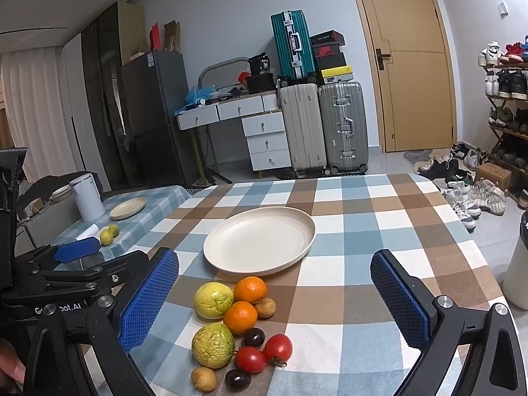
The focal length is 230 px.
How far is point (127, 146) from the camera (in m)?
2.299
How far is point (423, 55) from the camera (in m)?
1.767
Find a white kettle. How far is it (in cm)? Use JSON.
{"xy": [86, 193], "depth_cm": 89.3}
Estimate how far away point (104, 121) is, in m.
2.233
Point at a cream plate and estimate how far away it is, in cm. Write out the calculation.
Location: (264, 240)
Opposite edges: (204, 255), (315, 228)
Size in pixels = √((315 - 204)² + (255 - 228)²) = 114 px
Physical size ≈ 19.5 cm
Distance = focal length × physical size / size in pixels = 230 × 19.5 / 114 = 39.3 cm
